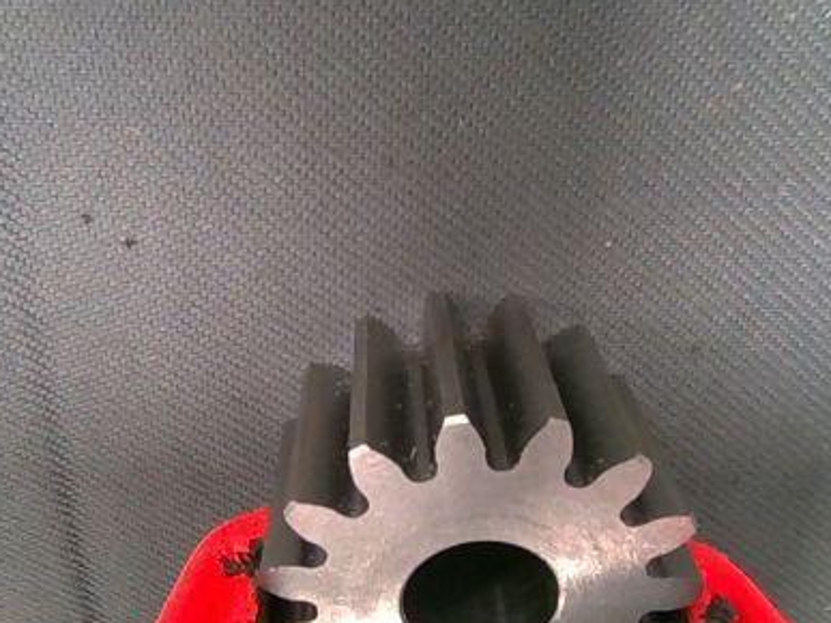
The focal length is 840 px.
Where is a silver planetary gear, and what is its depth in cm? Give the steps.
Position in the image: (479, 533)
Edge pixels: (273, 615), (645, 433)
Size in the image = √((645 − 273)² + (615 − 433)²) = 414 px
Actual size ≈ 3.9 cm
Depth = focal length × actual size ÷ size in the image = 840 × 3.9 ÷ 414 = 7.9 cm
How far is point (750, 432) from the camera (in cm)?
9.9
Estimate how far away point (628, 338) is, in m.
0.09
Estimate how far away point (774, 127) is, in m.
0.08
